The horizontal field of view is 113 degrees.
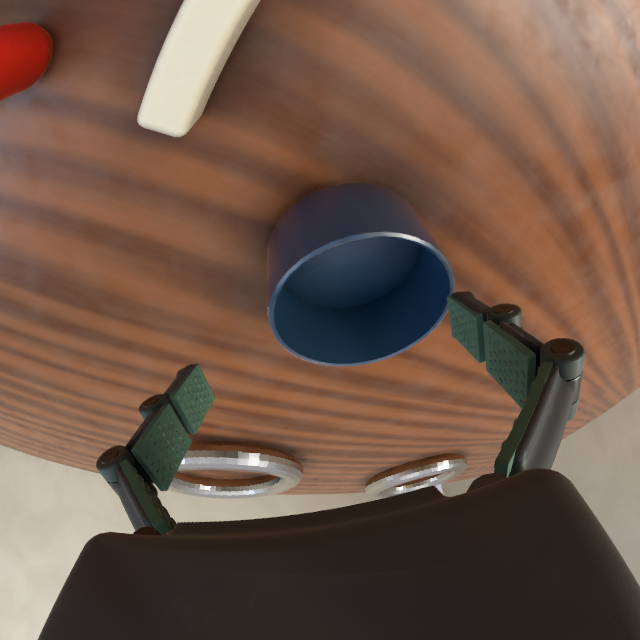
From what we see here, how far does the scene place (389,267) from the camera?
0.233 metres

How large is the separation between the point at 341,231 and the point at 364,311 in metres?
0.114

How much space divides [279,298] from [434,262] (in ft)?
0.342

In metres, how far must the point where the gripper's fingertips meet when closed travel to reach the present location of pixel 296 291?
0.080

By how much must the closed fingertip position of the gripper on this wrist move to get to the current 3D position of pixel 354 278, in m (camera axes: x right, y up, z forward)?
(0.024, 0.047, 0.068)

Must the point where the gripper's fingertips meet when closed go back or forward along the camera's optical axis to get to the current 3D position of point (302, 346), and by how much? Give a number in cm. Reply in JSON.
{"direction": "forward", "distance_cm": 4.4}

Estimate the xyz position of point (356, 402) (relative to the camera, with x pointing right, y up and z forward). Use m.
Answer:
(0.047, -0.107, 0.409)

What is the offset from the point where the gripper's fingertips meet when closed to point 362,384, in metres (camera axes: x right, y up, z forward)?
(0.048, -0.059, 0.204)

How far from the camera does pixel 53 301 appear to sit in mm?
212

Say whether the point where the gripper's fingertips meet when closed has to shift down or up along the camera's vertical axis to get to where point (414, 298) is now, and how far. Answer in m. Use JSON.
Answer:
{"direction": "up", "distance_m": 0.032}

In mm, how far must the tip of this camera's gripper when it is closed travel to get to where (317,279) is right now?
79

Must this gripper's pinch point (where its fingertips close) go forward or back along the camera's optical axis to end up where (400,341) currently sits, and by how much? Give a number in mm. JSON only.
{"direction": "forward", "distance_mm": 52}

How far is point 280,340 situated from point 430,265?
10.9cm

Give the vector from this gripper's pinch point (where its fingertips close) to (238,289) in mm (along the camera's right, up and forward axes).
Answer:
(-63, 39, 68)

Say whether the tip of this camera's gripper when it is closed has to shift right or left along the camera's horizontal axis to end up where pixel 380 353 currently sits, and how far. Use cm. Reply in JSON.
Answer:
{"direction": "right", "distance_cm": 4.1}

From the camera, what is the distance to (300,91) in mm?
138

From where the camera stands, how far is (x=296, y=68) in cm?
12.8

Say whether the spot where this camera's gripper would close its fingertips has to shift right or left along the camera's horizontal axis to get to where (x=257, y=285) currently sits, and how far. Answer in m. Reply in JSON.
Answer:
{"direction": "left", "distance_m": 0.048}

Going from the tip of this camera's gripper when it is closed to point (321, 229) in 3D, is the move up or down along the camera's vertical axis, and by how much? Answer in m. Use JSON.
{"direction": "up", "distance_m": 0.060}

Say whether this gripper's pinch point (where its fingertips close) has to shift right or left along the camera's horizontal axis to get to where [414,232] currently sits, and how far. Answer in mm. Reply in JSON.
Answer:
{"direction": "right", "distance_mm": 44}
